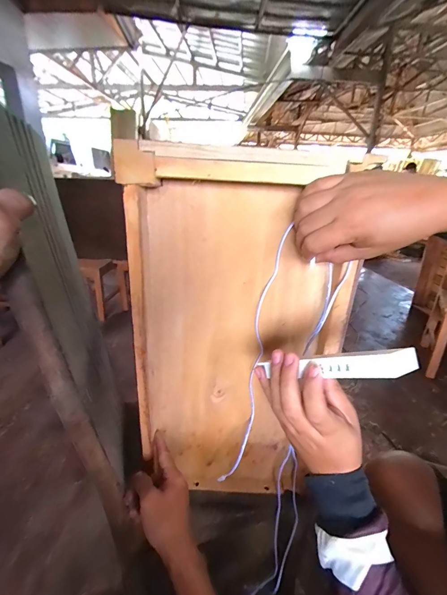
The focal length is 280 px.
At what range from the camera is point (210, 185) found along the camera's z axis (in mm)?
347

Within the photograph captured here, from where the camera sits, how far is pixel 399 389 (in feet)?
5.023

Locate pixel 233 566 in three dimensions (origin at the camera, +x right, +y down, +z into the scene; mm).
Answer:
(22, 618, 642)

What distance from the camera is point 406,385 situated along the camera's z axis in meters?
1.559

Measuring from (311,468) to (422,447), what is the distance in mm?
1210

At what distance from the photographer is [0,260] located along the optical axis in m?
0.243

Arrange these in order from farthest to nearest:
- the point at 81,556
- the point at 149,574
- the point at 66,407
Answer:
the point at 81,556 → the point at 149,574 → the point at 66,407

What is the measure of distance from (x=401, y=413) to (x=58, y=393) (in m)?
1.568

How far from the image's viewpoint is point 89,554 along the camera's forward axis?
0.804 meters

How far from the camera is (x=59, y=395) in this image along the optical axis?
0.336m

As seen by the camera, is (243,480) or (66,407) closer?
(66,407)

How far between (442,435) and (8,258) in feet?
5.498

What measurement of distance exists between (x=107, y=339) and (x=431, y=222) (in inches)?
80.54

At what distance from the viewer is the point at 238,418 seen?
48.3 cm

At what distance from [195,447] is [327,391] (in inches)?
11.83

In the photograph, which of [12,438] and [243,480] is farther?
[12,438]

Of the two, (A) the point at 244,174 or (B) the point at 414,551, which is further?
(B) the point at 414,551

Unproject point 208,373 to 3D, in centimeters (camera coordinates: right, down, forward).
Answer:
(-2.5, 12.3, 45.5)

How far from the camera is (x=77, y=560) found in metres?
0.791

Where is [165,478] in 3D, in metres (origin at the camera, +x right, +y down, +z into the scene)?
(-0.086, 0.272, 0.420)

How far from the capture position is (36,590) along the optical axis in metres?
0.740

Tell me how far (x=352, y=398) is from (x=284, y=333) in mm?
1286

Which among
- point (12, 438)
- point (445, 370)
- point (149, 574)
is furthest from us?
point (445, 370)
